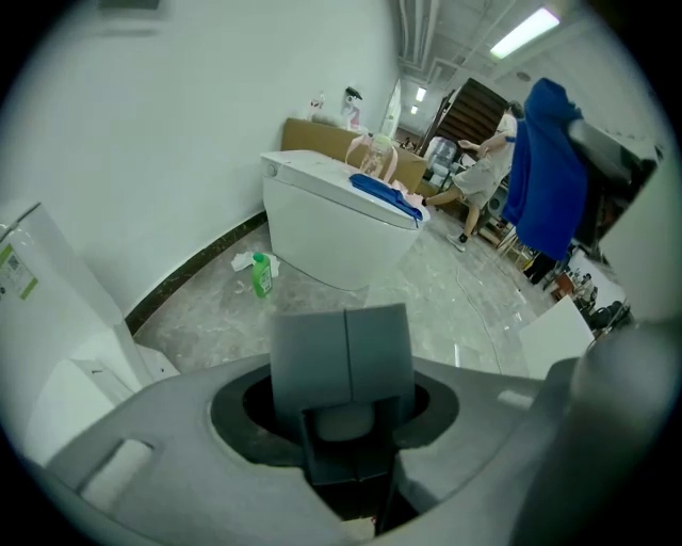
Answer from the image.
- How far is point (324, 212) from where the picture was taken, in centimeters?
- 54.3 cm
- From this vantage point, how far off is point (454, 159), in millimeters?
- 2846 mm
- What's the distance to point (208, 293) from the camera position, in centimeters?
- 60.8 cm
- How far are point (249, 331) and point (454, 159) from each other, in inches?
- 189.3 in
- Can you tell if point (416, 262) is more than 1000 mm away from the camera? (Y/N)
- Y
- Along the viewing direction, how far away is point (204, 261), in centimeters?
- 67.4 cm
